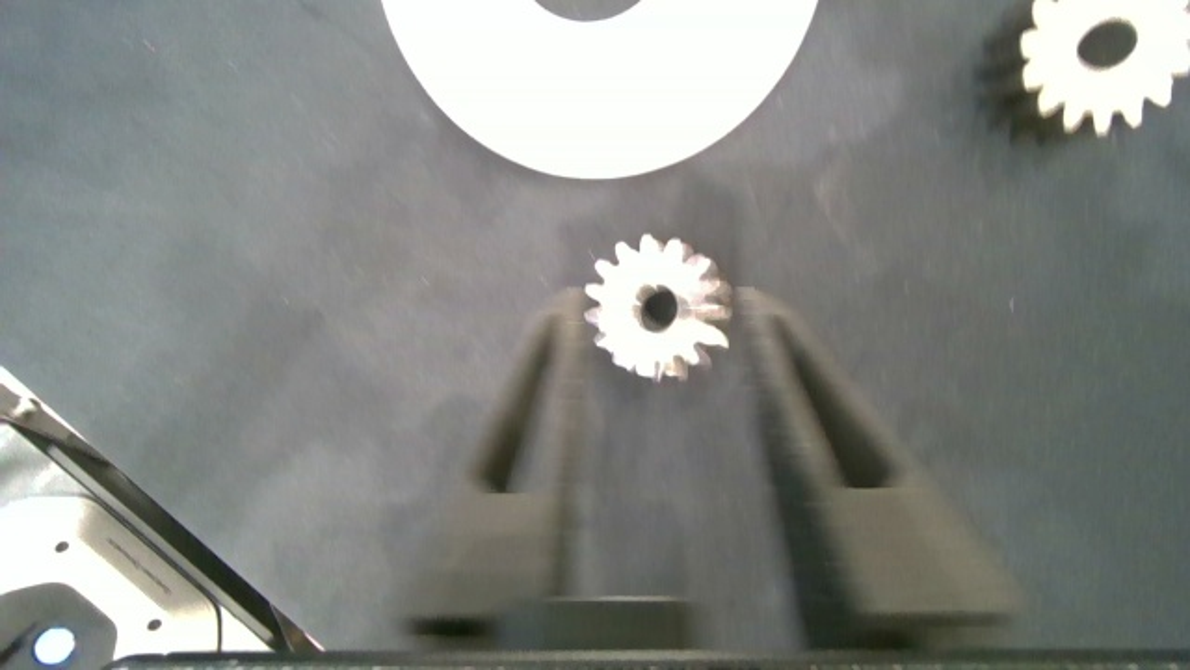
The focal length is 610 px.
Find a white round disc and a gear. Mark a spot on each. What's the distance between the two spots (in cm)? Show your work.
White round disc: at (597, 99), depth ≈ 19.1 cm
Gear: at (662, 294), depth ≈ 17.7 cm
Difference in the image plane ≈ 6.6 cm
Depth difference = 19.1 - 17.7 = 1.4 cm
Total distance = sqrt(difference in the image plane^2 + depth difference^2) = sqrt(6.6^2 + 1.4^2) = 6.7 cm
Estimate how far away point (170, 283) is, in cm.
23.0
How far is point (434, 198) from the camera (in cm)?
21.0
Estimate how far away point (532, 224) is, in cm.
20.7
